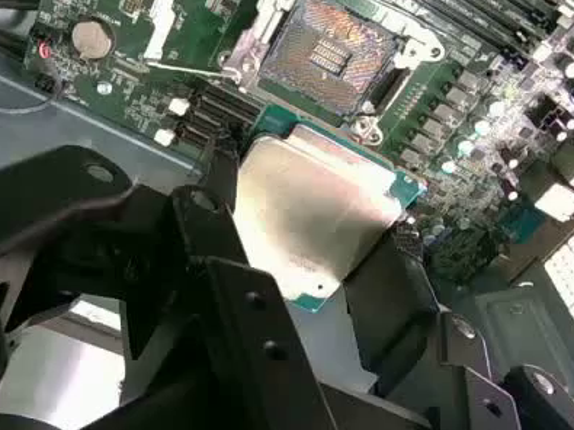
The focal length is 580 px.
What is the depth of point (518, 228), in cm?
35.2
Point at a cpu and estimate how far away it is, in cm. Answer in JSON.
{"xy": [317, 224], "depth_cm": 15.0}
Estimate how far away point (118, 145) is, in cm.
31.6
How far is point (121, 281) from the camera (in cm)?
10.9
